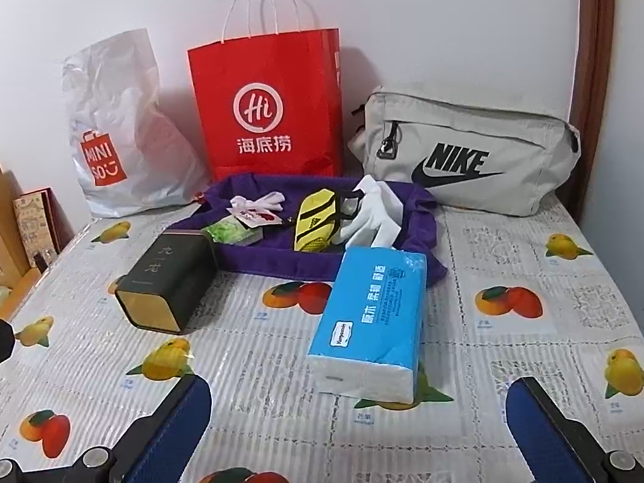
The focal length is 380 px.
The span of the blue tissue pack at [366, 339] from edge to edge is 88mm.
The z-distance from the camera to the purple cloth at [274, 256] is 453mm.
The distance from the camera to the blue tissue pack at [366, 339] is 311mm.
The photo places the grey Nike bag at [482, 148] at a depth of 537mm.
